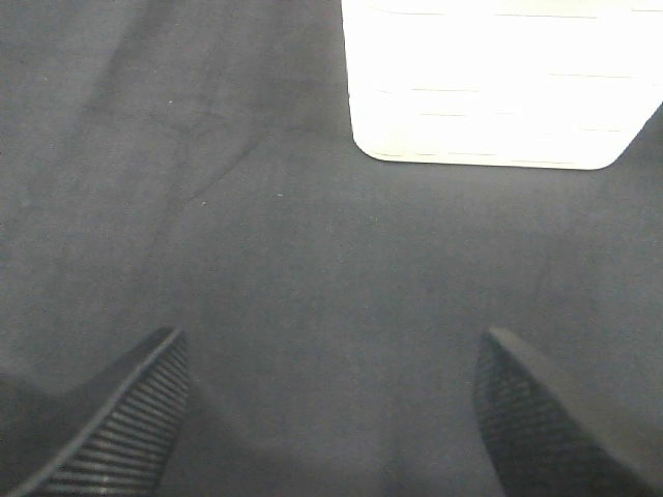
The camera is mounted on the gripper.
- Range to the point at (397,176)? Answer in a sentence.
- In camera coordinates, the point at (397,176) has a depth of 0.429 metres.
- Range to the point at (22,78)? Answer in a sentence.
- In camera coordinates, the point at (22,78) has a depth of 0.500 metres.
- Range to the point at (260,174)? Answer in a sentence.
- In camera coordinates, the point at (260,174) has a depth of 0.432 metres.
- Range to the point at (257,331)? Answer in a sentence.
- In camera coordinates, the point at (257,331) has a depth of 0.353 metres.
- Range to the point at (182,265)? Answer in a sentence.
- In camera coordinates, the point at (182,265) has a depth of 0.383 metres.
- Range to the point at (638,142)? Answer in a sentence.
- In camera coordinates, the point at (638,142) has a depth of 0.449 metres.
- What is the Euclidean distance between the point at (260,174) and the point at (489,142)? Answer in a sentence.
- A string stretched from the point at (260,174) to the point at (489,142) would measure 0.186 metres.
